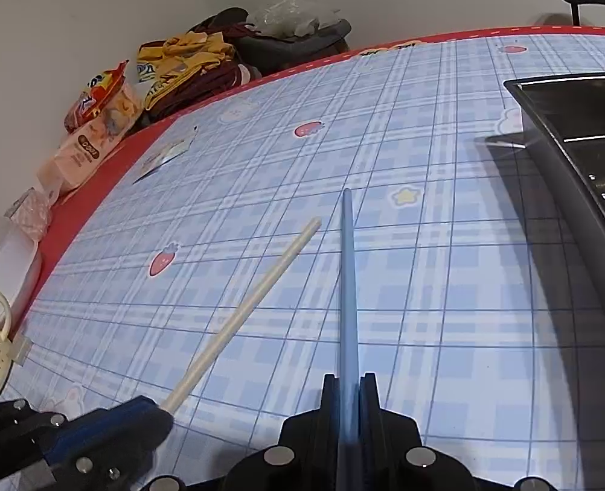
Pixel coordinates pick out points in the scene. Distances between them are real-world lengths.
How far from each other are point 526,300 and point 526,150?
106 mm

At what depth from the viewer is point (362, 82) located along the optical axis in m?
0.346

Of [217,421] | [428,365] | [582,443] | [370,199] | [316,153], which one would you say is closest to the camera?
[582,443]

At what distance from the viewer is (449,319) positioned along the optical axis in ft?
0.432

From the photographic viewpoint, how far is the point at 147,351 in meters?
0.197

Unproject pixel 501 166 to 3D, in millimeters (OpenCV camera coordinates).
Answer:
(107, -46, 180)

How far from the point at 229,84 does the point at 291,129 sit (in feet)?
1.710

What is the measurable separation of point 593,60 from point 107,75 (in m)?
0.829

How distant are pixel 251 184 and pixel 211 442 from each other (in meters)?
0.190

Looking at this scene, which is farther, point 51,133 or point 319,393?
point 51,133

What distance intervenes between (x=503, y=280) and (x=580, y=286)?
0.033 meters

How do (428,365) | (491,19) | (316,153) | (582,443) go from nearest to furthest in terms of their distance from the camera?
(582,443) → (428,365) → (316,153) → (491,19)

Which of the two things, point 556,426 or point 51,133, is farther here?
point 51,133

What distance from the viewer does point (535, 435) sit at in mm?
87

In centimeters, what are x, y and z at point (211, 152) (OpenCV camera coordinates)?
(-9.5, -9.7, 37.1)

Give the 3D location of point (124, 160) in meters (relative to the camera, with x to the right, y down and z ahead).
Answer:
(-0.300, -0.148, 0.564)

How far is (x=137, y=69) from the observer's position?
0.856 meters

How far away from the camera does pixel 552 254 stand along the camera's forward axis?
0.425 feet

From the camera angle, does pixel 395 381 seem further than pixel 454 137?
No

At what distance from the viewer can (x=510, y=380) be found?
0.104m

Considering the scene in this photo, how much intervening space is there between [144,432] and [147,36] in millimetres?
1099

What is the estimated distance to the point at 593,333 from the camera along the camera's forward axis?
0.326 feet

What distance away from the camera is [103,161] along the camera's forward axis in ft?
2.159
